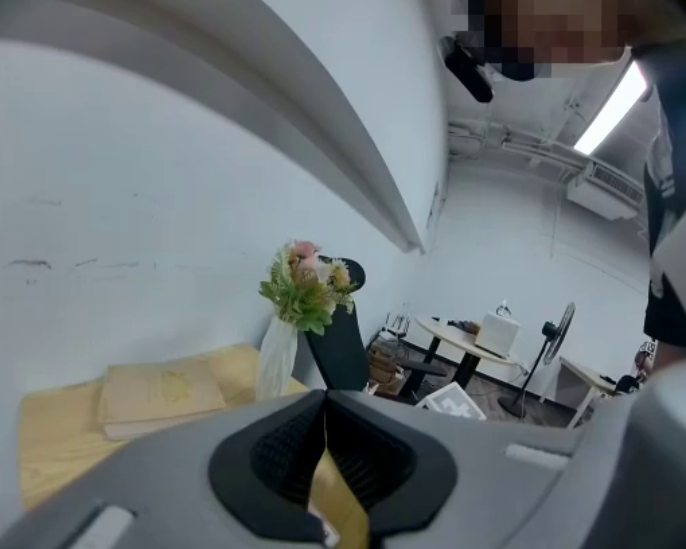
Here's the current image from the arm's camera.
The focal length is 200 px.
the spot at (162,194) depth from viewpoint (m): 0.3
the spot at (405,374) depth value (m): 2.0
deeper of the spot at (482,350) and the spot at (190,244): spot at (482,350)
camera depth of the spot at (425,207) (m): 2.0
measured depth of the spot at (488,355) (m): 1.3
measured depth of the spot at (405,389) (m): 1.1
